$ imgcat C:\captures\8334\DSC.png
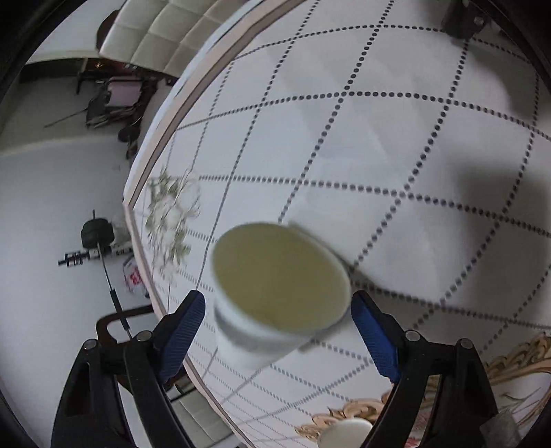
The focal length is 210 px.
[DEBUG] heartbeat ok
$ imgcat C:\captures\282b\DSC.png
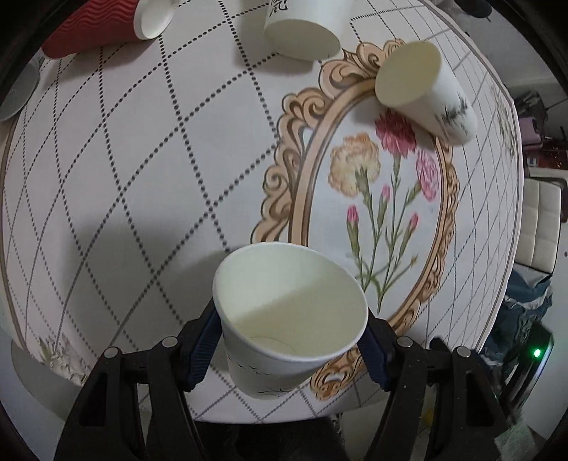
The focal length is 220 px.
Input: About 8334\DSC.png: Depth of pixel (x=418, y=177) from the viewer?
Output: Estimated at 3.9 in.
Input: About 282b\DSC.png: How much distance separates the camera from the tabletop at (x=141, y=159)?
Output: The depth is 4.6 in.
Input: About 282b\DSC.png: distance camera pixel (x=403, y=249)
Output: Maybe 7.1 in.
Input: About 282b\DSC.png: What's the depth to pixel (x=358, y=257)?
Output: Close to 6.6 in.
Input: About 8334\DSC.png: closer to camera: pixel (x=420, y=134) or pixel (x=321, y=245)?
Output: Pixel (x=420, y=134) is in front.
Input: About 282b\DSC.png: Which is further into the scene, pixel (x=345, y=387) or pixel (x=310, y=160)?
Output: pixel (x=345, y=387)
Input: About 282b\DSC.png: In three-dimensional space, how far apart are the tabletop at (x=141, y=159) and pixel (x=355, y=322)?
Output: The distance is about 6.3 in.
